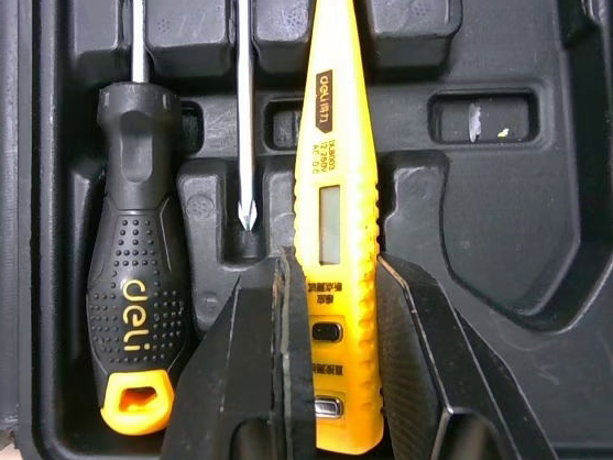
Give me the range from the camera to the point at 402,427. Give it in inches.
2.8 in.
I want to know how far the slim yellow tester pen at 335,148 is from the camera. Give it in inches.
3.7 in.
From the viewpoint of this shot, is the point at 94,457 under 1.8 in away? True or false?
False.
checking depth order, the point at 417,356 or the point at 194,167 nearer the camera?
The point at 417,356.
